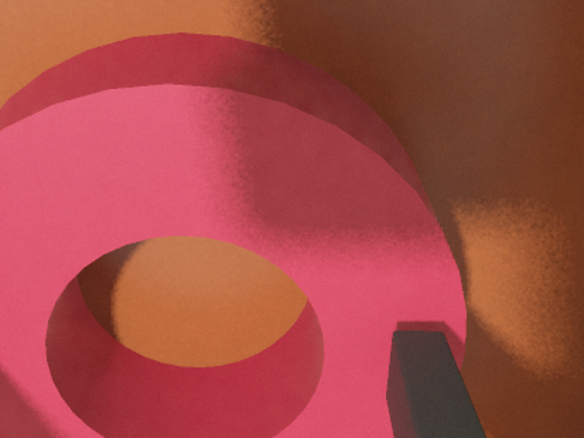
**Question:** Which is nearest the camera out of the spot at [263, 353] and the spot at [20, 34]? Reply in plain English.
**Answer:** Should be the spot at [20, 34].

**Question:** I need the actual distance from the spot at [482, 141] to the bin @ [543, 136], not the on-screen one. (Unit: centimeters) Reply in plain English.
**Answer:** It comes to 0.8 centimetres.

**Question:** What's the depth of the bin @ [543, 136] in this frame? (Unit: centimeters) Reply in plain English.
**Answer:** I'd say 10.4 centimetres.

**Question:** Less than 4 centimetres between the lens and the spot at [482, 141]?
**Answer:** no

**Question:** Depth of the spot at [58, 91] from the viewer? (Unit: centimeters) Reply in plain English.
**Answer:** Roughly 8.3 centimetres from the viewpoint.

